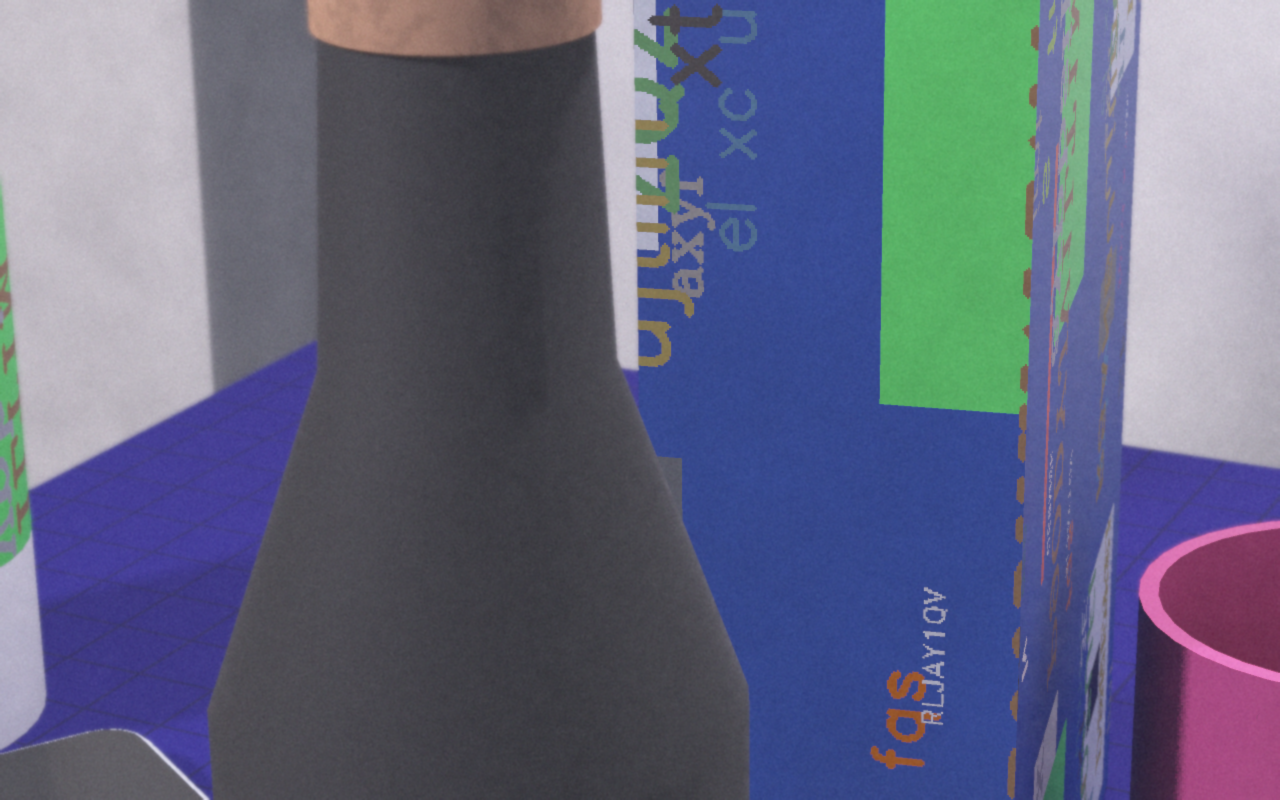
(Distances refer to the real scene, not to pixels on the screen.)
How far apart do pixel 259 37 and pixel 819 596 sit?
1.176 metres

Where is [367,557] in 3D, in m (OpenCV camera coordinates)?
(-0.028, 0.016, 0.302)

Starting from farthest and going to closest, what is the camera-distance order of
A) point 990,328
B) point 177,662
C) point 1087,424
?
point 177,662 > point 1087,424 > point 990,328

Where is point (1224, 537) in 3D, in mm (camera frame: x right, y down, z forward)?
(96, 23, 485)

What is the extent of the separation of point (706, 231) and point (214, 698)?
5.09 inches

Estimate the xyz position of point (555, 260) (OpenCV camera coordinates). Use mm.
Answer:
(-9, -14, 299)

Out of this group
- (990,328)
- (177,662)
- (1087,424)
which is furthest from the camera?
(177,662)

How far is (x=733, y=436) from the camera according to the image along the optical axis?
434 mm

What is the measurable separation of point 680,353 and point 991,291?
0.047 m

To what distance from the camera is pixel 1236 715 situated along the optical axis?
43.9 cm

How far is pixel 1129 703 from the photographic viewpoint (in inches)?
25.36

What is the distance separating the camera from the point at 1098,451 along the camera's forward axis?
1.752 feet

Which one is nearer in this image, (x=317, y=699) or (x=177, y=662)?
(x=317, y=699)

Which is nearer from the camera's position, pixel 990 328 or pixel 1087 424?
pixel 990 328

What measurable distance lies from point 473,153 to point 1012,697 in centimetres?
17.5

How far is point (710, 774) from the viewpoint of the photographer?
1.029ft

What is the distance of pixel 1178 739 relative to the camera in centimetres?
45.0

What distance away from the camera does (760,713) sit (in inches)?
17.64

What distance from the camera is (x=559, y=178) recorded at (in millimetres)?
298

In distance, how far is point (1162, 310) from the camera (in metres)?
0.853

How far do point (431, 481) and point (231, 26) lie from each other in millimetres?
1278

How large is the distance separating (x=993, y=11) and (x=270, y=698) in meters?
0.154

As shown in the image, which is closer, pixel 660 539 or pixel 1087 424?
pixel 660 539
